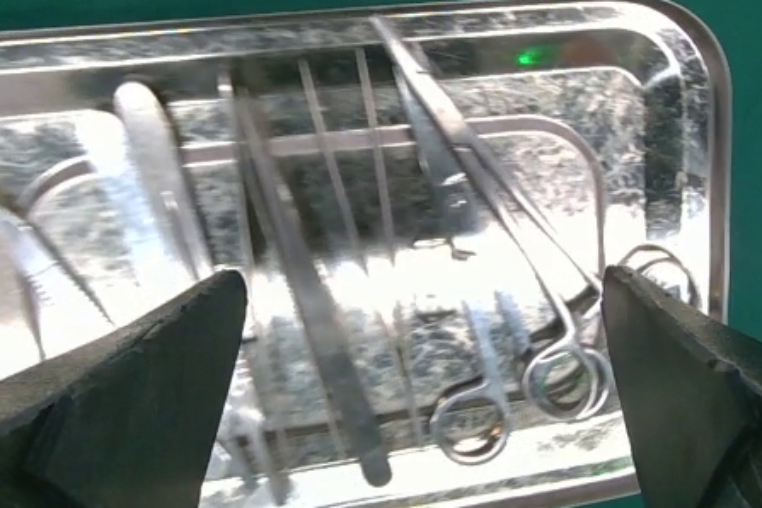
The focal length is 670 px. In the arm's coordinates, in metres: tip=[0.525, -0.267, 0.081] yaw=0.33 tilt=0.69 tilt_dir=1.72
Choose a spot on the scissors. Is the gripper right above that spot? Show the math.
Scissors: pixel (481, 169)
Where the gripper would land: (404, 219)
Offset right in the picture ≈ 0.024 m
Offset up in the picture ≈ 0.015 m
Picture right, in the arm's axes = (cos(yaw), sin(yaw)) = (cos(0.33), sin(0.33)) = (0.946, 0.324)
Picture up, in the arm's axes = (-sin(yaw), cos(yaw)) = (-0.324, 0.946)
Move = offset right × picture right + offset up × picture up = 0.024 × (0.946, 0.324) + 0.015 × (-0.324, 0.946) = (0.018, 0.022) m
Target = tip + move = (0.525, -0.267) + (0.018, 0.022) = (0.543, -0.245) m
Distance to move = √(0.018² + 0.022²) = 0.028 m
Lined up (within 0.02 m)? 0.028 ≥ 0.02, so no
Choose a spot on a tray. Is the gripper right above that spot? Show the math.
Tray: pixel (599, 94)
Where the gripper would land: (404, 219)
Offset right in the picture ≈ 0.060 m
Offset up in the picture ≈ 0.037 m
Picture right, in the arm's axes = (cos(yaw), sin(yaw)) = (cos(0.33), sin(0.33)) = (0.946, 0.324)
Picture up, in the arm's axes = (-sin(yaw), cos(yaw)) = (-0.324, 0.946)
Move = offset right × picture right + offset up × picture up = 0.060 × (0.946, 0.324) + 0.037 × (-0.324, 0.946) = (0.045, 0.054) m
Target = tip + move = (0.525, -0.267) + (0.045, 0.054) = (0.570, -0.213) m
Distance to move = √(0.045² + 0.054²) = 0.070 m
Lined up (within 0.02 m)? 0.070 ≥ 0.02, so no
